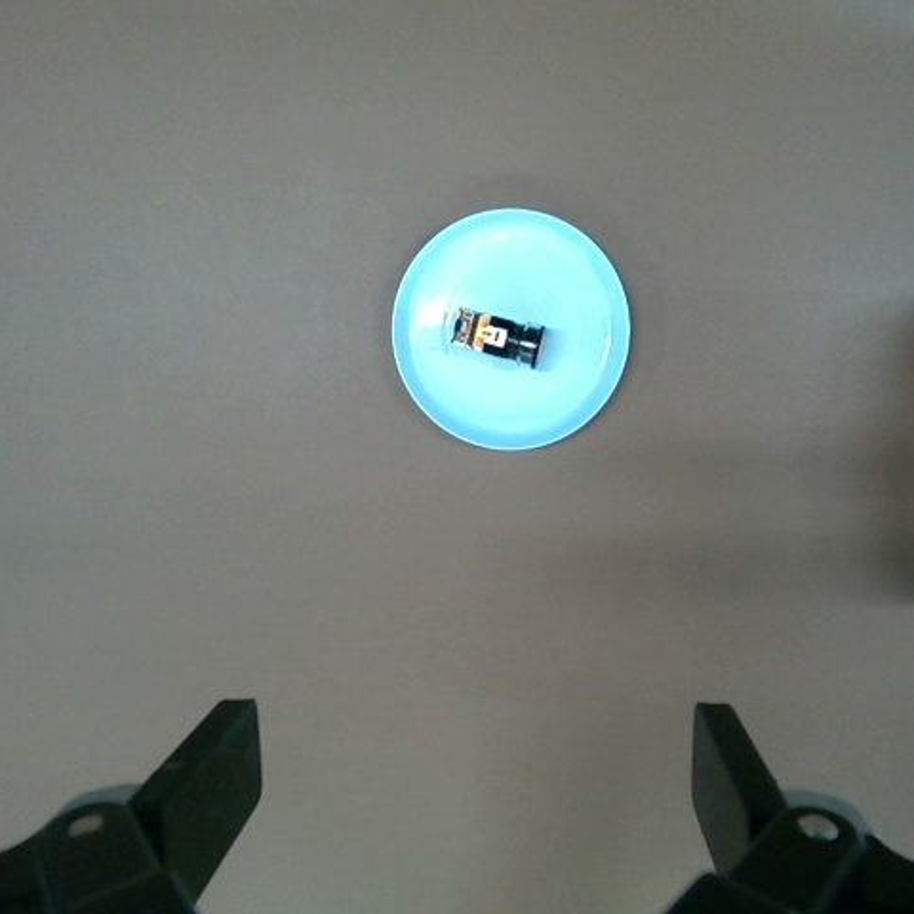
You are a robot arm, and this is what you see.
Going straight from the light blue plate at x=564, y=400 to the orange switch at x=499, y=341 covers 75 mm.
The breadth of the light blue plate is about 187 mm.
